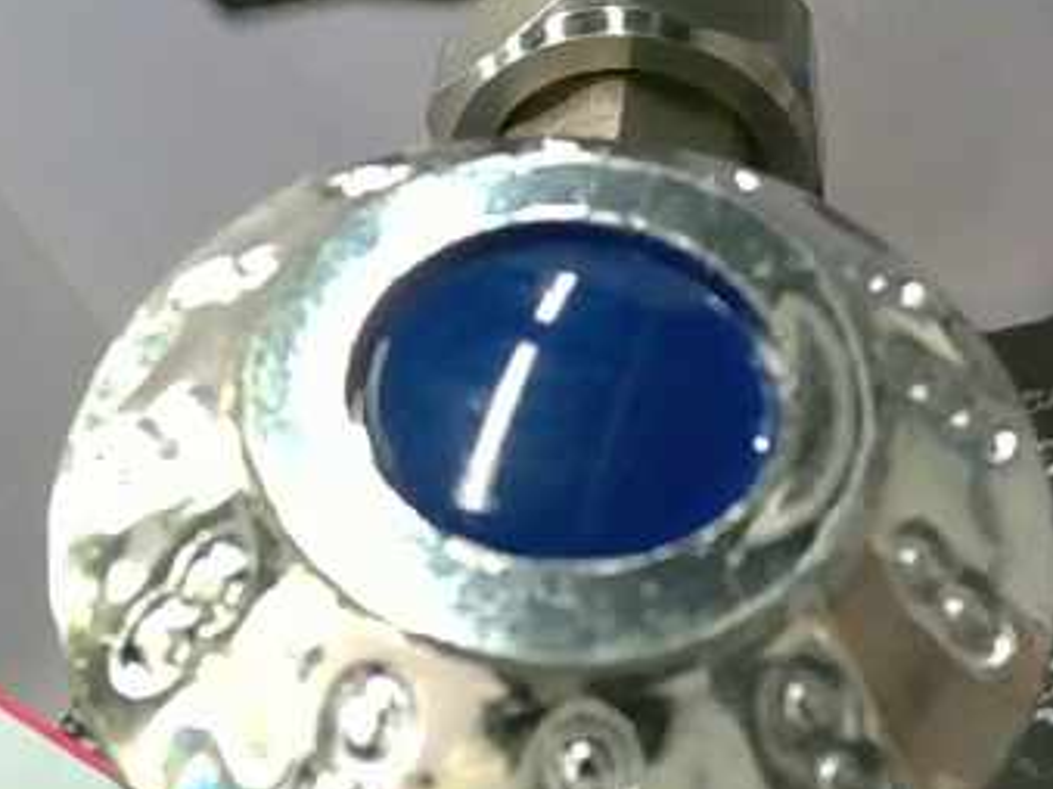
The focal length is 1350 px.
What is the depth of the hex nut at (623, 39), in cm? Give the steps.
Physical span ≈ 3.5 cm
Opposite edges: (468, 19), (813, 64)
Apparent span = √((813 − 468)² + (64 − 19)²) = 348 px
Depth = focal length × physical span ÷ apparent span = 1350 × 3.5 ÷ 348 = 13.6 cm
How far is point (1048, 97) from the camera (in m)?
0.709
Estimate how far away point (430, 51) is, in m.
0.777
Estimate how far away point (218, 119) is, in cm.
84.5
